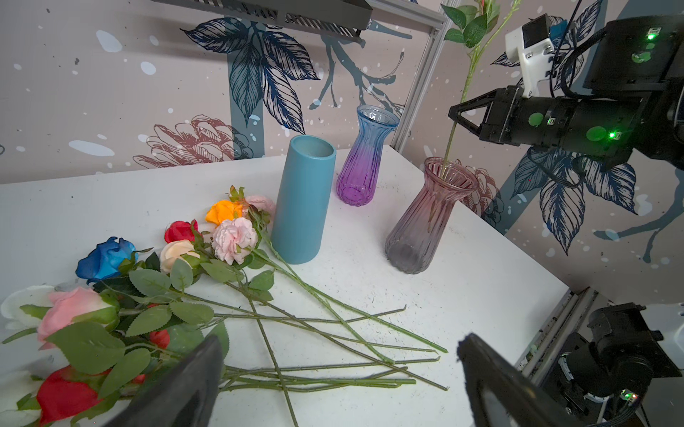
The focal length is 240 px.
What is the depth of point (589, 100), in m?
0.27
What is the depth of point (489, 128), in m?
0.33
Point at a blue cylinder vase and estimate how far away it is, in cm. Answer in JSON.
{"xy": [310, 162], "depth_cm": 34.6}
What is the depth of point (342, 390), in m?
0.33
